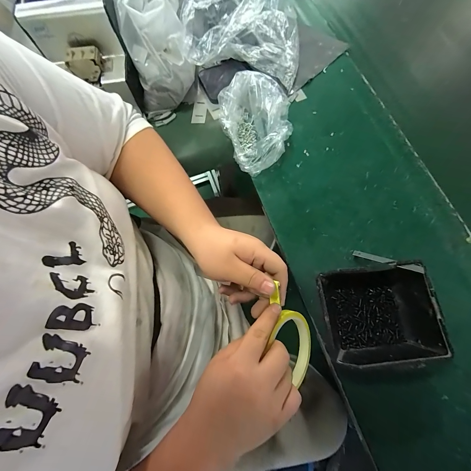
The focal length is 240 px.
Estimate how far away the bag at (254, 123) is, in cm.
41.1
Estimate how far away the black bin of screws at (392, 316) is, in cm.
31.9
